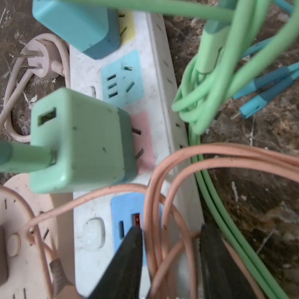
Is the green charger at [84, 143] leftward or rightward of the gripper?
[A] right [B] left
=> [B] left
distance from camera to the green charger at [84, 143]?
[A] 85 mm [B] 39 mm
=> [A] 85 mm
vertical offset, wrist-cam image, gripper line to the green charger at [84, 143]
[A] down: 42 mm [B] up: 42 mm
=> [B] up: 42 mm
